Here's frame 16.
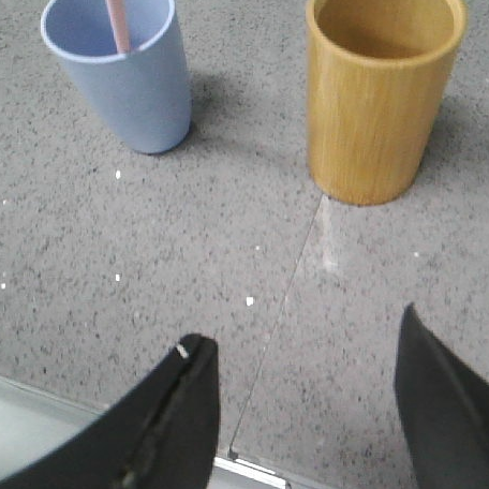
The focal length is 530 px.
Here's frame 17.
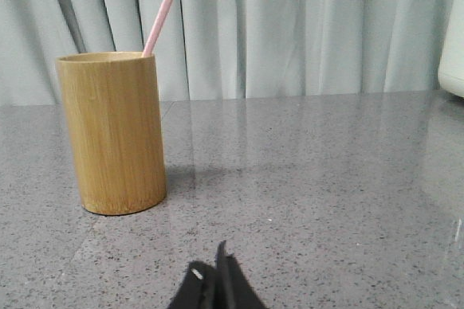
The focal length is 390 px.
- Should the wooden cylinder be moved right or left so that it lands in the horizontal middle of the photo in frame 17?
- right
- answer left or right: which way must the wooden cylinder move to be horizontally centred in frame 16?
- left
